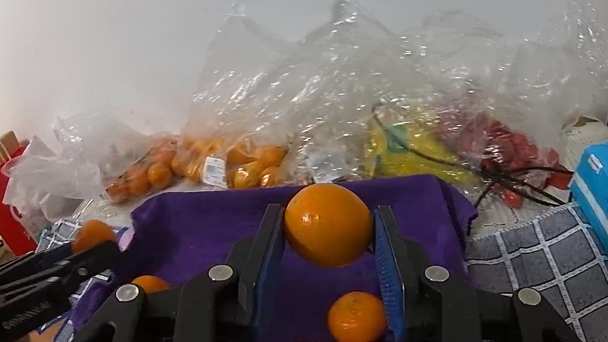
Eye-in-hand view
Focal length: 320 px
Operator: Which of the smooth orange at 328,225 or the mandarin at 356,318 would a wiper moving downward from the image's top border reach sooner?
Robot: The smooth orange.
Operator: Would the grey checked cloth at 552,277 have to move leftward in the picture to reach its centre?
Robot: Yes.
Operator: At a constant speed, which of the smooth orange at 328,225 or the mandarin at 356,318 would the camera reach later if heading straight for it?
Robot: The mandarin.
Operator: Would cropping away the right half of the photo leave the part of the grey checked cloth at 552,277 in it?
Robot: No.
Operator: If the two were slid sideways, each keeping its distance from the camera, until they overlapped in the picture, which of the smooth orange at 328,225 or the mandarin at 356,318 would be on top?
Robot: The smooth orange.
